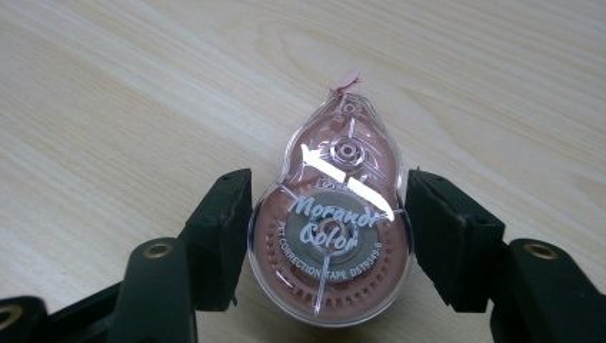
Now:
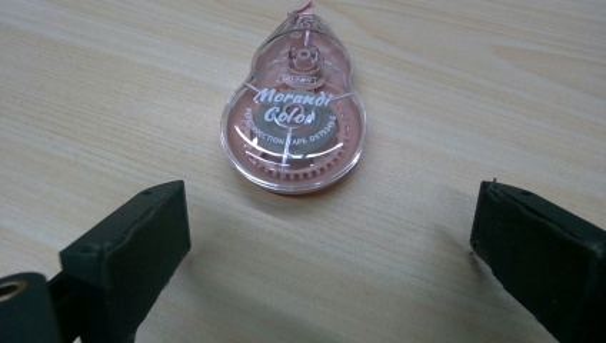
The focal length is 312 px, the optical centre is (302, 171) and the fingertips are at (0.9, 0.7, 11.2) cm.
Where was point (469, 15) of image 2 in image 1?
[553, 133]
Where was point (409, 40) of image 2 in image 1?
[491, 154]
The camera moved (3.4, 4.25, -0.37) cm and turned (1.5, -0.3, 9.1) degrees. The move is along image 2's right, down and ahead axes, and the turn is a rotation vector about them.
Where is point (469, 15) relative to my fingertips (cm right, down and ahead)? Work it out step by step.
Match in image 1: (553, 133)
Lens distortion: small
Without the rotation = (553, 133) rotated by (-1.5, 0.3, -9.1) degrees = (546, 102)
Disparity in y = 102 - 15 = 87 px
Pixels from centre = 102 - 171 = -69 px
Depth = (focal length × move down - pixels from centre × move ahead) / disparity = (312 × 4.25 - (-69) × (-0.37)) / 87 = (1326 - 25.53) / 87 = 1300.47 / 87 = 14.9 cm
Right of the camera ≈ 8.1 cm
Down from the camera ≈ -7.6 cm
From the fingertips = (right, down, depth) - fingertips = (8.1, -7.6, 14.9) - (0.9, 0.7, 11.2) = (7.2, -8.3, 3.7) cm
Would closing now pinch that exact spot? no
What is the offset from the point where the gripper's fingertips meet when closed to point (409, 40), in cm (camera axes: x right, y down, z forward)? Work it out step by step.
Match in image 1: (491, 154)
Lens distortion: small
Without the rotation = (491, 154) rotated by (-1.5, 0.3, -9.1) degrees = (488, 132)
Disparity in y = 132 - 40 = 92 px
Pixels from centre = 132 - 171 = -39 px
Depth = (focal length × move down - pixels from centre × move ahead) / disparity = (312 × 4.25 - (-39) × (-0.37)) / 92 = (1326 - 14.43) / 92 = 1311.57 / 92 = 14.3 cm
Right of the camera = (x - centre x) × depth / focal length = (409 - 302) × 14.3 / 312 = 4.9 cm
Down from the camera = (y - centre y) × depth / focal length = (40 - 171) × 14.3 / 312 = -6.0 cm
From the fingertips = (right, down, depth) - fingertips = (4.9, -6.0, 14.3) - (0.9, 0.7, 11.2) = (4.0, -6.7, 3.1) cm
Would closing now pinch that exact spot? no
